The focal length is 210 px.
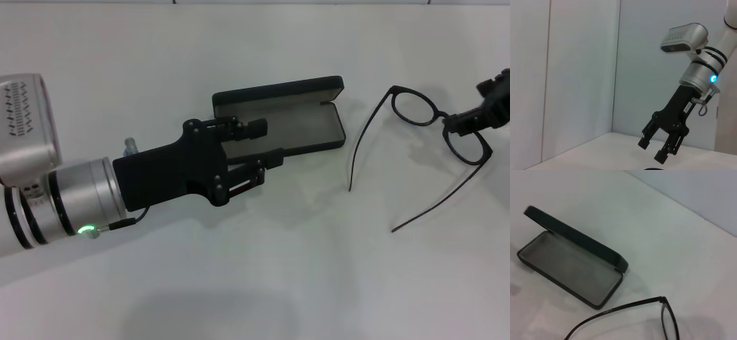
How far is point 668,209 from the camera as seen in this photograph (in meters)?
0.420

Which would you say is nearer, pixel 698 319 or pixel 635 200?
pixel 698 319

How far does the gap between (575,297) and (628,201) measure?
21.7 cm

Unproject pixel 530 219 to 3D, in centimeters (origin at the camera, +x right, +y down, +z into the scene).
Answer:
(-16.3, -6.1, 37.2)

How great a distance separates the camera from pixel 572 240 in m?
0.265

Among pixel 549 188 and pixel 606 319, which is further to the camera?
pixel 549 188

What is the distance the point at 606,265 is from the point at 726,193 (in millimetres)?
224

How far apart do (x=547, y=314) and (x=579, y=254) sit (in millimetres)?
101

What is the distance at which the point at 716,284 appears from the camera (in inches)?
13.31

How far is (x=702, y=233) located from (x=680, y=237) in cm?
4.4

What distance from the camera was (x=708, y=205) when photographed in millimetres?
383

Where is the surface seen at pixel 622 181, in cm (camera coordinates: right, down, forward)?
(-0.7, -15.6, 45.3)

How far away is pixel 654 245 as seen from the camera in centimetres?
37.1

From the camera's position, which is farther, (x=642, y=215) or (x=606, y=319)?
(x=642, y=215)

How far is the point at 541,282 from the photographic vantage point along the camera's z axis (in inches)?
12.31

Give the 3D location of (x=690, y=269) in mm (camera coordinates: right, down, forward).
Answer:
(105, 24, 350)

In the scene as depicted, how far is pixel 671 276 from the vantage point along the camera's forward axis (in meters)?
0.340

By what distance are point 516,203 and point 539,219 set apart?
147 mm

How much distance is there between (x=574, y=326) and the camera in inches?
11.21

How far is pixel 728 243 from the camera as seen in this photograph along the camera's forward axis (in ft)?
1.264

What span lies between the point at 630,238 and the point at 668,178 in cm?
14.0
